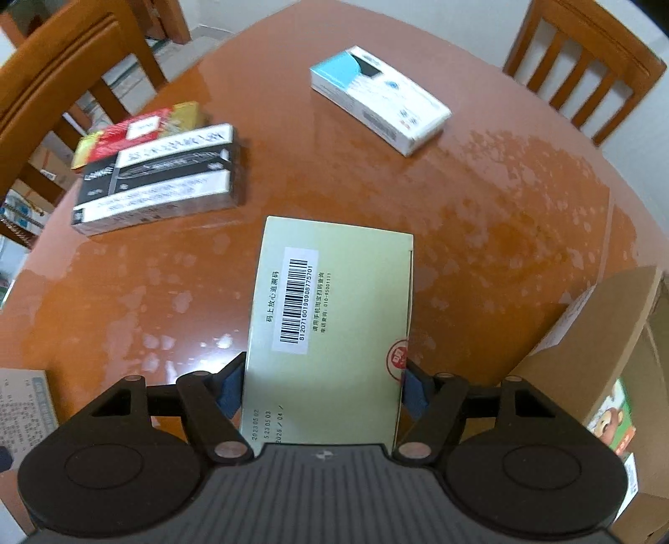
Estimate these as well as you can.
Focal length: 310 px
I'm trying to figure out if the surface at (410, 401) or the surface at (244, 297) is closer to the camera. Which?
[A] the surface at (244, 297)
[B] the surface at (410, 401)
[B] the surface at (410, 401)
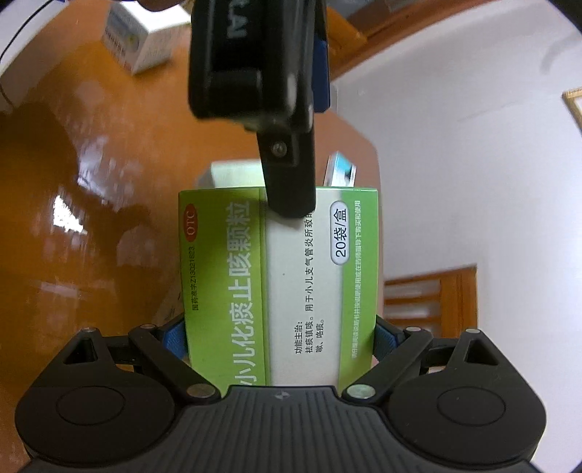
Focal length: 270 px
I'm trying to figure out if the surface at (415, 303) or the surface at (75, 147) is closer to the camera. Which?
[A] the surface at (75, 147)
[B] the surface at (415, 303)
[A] the surface at (75, 147)
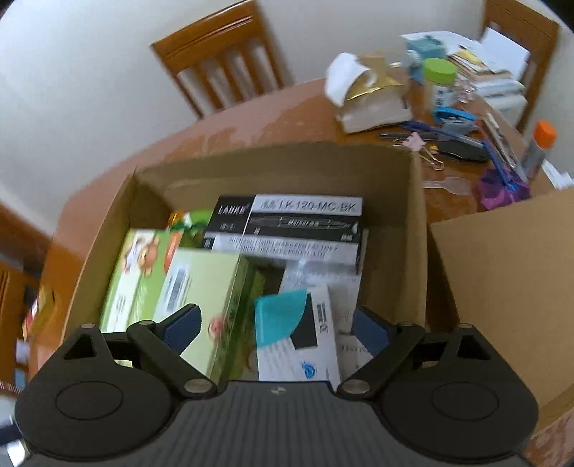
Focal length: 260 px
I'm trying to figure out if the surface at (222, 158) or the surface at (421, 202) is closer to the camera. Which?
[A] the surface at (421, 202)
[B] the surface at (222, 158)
[A] the surface at (421, 202)
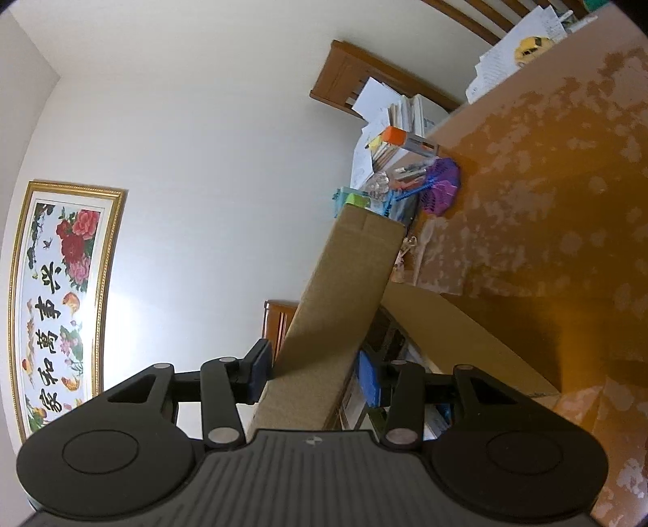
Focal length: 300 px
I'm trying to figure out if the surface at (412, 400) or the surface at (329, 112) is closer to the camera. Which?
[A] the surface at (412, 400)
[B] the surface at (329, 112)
[A] the surface at (412, 400)
